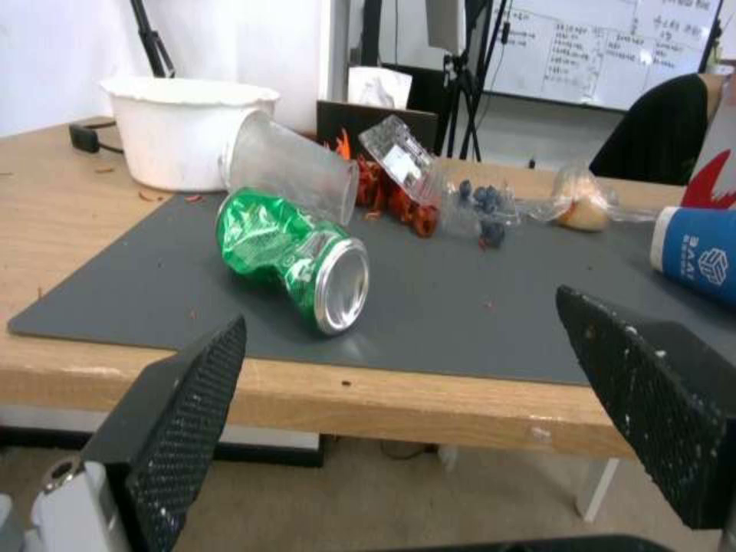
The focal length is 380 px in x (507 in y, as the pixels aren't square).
Depth of the dented green can seen at x=295, y=257 from the viewer? [cm] Answer: About 27.0 cm
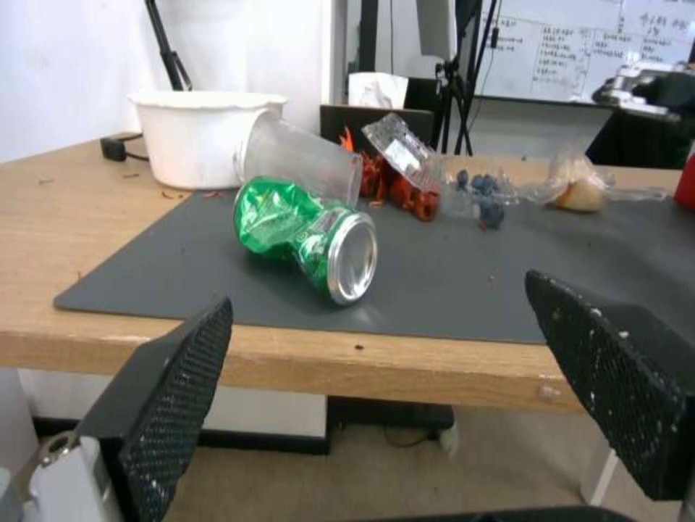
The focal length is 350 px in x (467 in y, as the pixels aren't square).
Depth of the can seen at x=308, y=235 from the viewer? [cm] Answer: About 27.1 cm
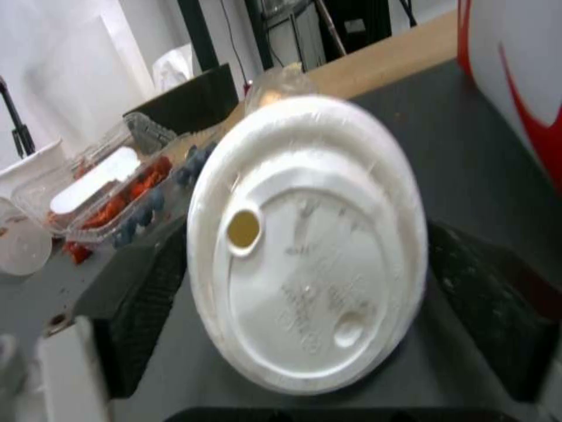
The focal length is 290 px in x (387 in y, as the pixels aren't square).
Depth of pixel x=102, y=103 from the viewer? [cm] Answer: About 72.5 cm
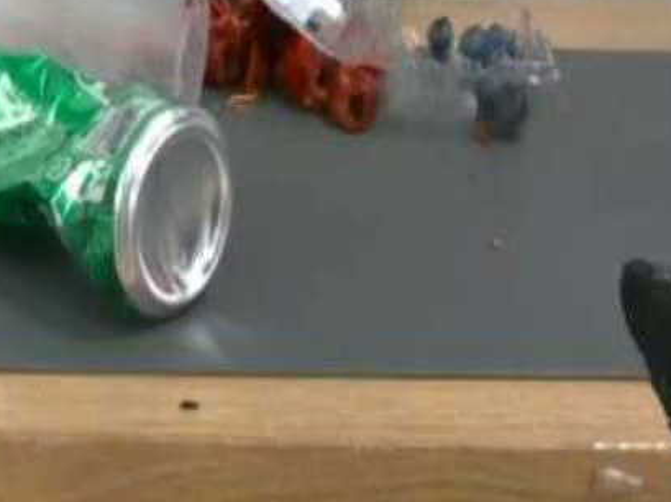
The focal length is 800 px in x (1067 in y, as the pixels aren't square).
Depth of pixel x=376, y=284 from the viewer? [cm] Answer: About 30.5 cm
